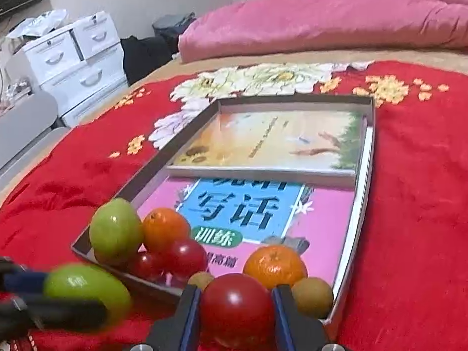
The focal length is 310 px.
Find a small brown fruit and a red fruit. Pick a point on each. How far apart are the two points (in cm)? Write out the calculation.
Small brown fruit: at (312, 293), depth ≈ 15.3 cm
Red fruit: at (237, 312), depth ≈ 10.4 cm
Difference across the image ≈ 3.9 cm
Depth difference = 15.3 - 10.4 = 4.9 cm
Straight-line distance = √(difference across the image² + depth difference²) = √(3.9² + 4.9²) = 6.3 cm
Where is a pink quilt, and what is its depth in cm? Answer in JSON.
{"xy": [240, 28], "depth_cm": 73.3}
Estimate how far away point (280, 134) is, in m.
0.345
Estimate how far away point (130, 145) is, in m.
0.434
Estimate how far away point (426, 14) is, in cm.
49.1
